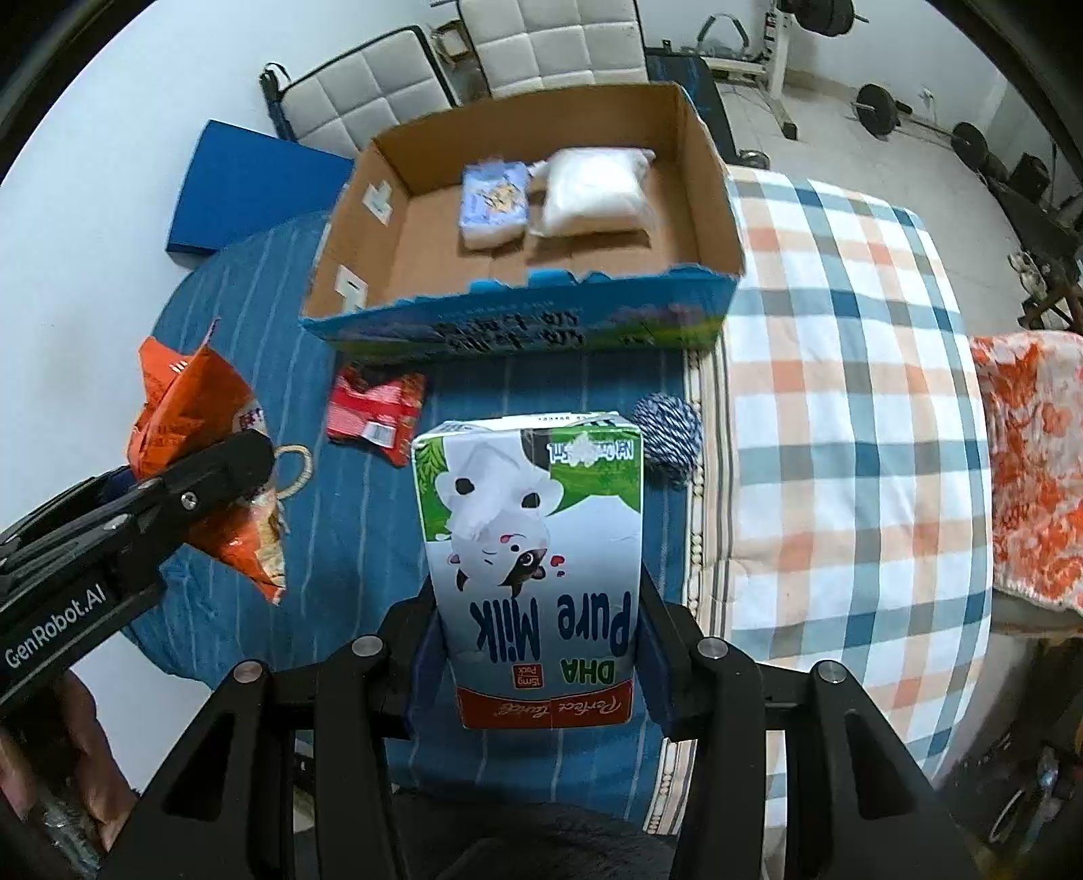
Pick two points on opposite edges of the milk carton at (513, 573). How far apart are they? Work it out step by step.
Physical span ≈ 4.7 cm
Opposite edges: (430, 577), (641, 568)
Apparent span = √((641 - 430)² + (577 - 568)²) = 211 px
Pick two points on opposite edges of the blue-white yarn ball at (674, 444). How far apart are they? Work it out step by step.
Physical span ≈ 6.6 cm
Opposite edges: (655, 393), (688, 481)
Apparent span = √((688 - 655)² + (481 - 393)²) = 94 px
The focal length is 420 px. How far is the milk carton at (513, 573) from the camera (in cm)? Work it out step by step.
Depth = focal length × physical span / apparent span = 420 × 4.7 / 211 = 9.4 cm
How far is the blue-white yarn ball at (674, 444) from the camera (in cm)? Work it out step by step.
Depth = focal length × physical span / apparent span = 420 × 6.6 / 94 = 29.5 cm
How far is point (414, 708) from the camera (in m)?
0.065
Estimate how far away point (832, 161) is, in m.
1.013
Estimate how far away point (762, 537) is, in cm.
28.0
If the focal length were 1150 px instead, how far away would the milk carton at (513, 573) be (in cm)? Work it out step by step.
Depth = focal length × physical span / apparent span = 1150 × 4.7 / 211 = 25.6 cm
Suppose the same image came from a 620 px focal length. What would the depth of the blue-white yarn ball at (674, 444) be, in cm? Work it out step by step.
Depth = focal length × physical span / apparent span = 620 × 6.6 / 94 = 43.5 cm
